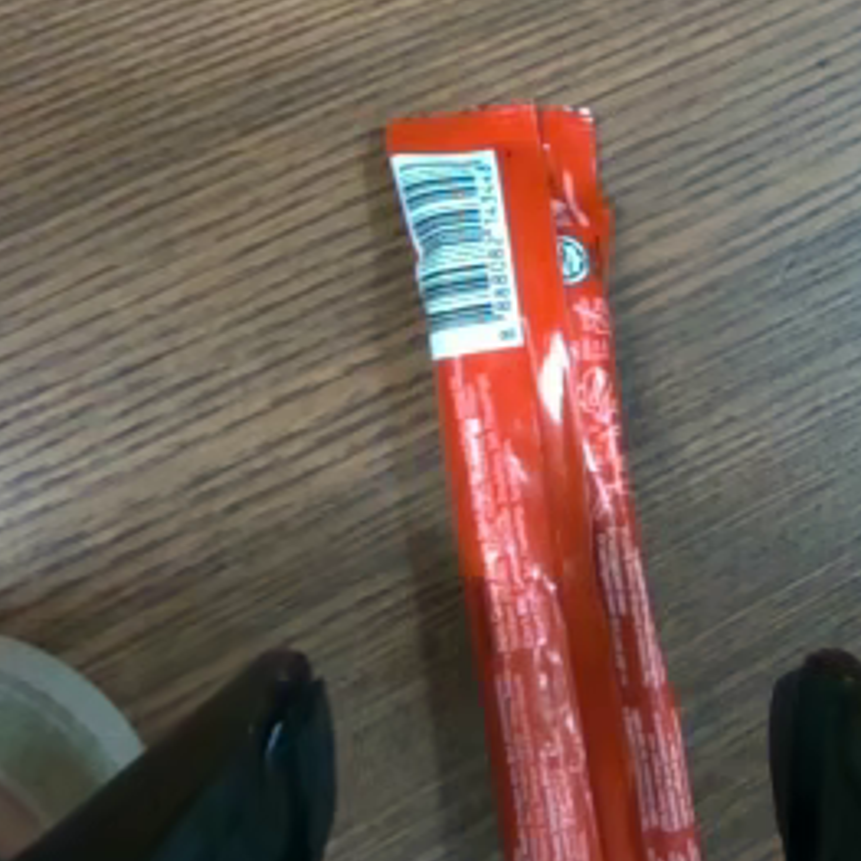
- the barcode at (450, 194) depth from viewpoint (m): 0.159
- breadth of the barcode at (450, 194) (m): 0.013
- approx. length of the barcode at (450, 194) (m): 0.031
